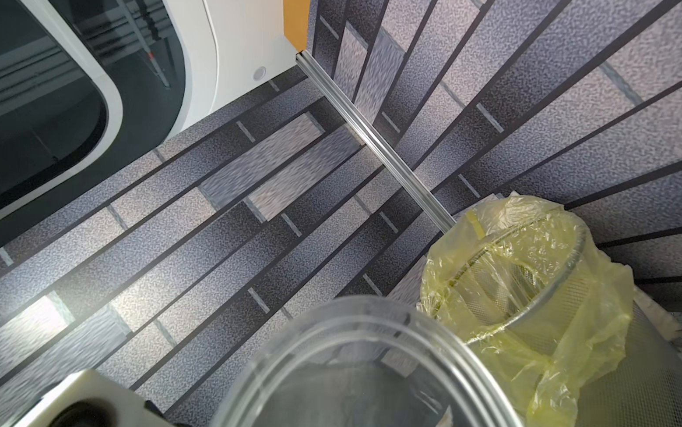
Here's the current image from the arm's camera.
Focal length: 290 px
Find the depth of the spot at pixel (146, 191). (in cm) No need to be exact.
73 cm
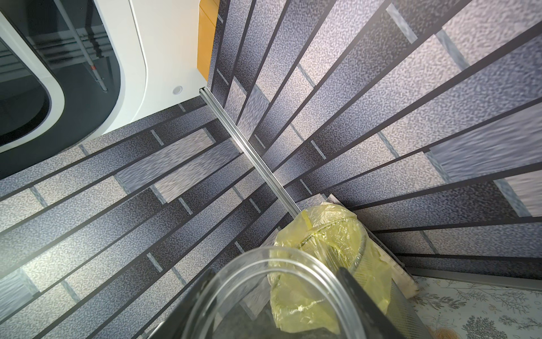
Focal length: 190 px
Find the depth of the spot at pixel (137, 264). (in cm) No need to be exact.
60 cm
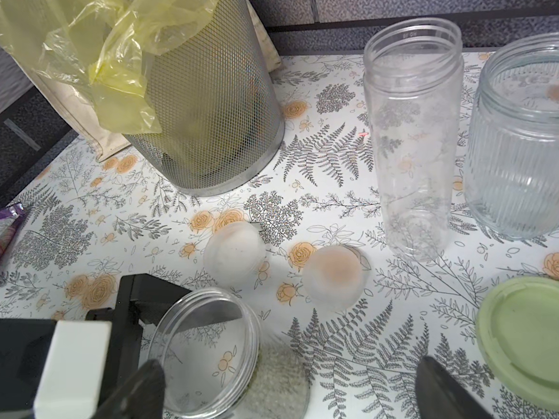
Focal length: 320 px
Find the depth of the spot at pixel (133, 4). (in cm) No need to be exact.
22 cm
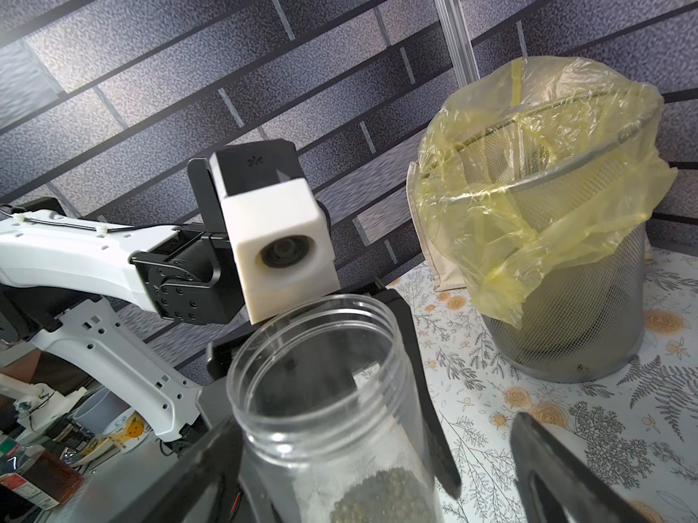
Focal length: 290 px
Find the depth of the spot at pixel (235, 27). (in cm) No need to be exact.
57 cm
